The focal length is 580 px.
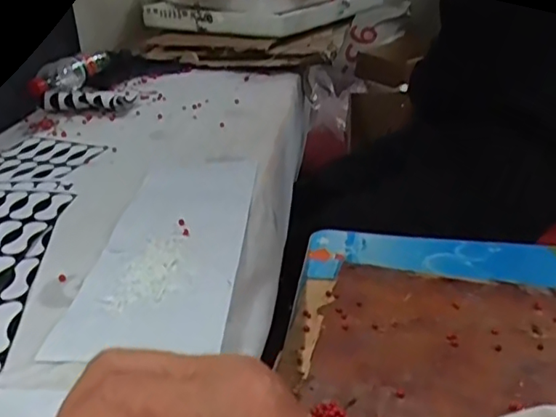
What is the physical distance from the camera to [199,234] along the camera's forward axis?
2.054 ft

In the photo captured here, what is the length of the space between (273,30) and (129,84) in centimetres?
33.6

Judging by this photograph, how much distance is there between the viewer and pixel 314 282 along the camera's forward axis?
887mm

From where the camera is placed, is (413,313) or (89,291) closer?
(89,291)

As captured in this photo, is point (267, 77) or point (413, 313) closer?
point (413, 313)

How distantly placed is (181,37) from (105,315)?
1088mm

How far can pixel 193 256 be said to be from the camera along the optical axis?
1.917 feet

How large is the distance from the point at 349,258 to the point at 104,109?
0.492 meters

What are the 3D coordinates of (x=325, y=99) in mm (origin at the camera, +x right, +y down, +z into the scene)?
(150, -344, 1845)

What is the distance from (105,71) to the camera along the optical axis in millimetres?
1213

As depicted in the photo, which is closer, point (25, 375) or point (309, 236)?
point (25, 375)

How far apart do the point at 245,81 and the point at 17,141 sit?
449 millimetres

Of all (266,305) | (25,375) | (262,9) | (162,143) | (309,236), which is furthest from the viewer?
(262,9)

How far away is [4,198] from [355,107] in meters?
1.106

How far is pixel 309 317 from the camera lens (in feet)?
2.662

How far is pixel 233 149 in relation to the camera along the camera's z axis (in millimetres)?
832

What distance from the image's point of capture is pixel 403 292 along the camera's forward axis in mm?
864

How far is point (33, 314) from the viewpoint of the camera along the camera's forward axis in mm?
514

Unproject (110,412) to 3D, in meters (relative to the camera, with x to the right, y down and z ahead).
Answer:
(-0.049, 0.060, 0.172)

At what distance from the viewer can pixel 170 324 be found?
491 mm

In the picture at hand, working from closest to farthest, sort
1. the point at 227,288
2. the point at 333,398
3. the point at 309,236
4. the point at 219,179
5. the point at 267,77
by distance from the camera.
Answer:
the point at 227,288, the point at 333,398, the point at 219,179, the point at 309,236, the point at 267,77

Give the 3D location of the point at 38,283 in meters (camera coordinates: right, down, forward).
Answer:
(-0.228, 0.072, 0.556)

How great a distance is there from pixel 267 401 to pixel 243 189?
1.773 feet
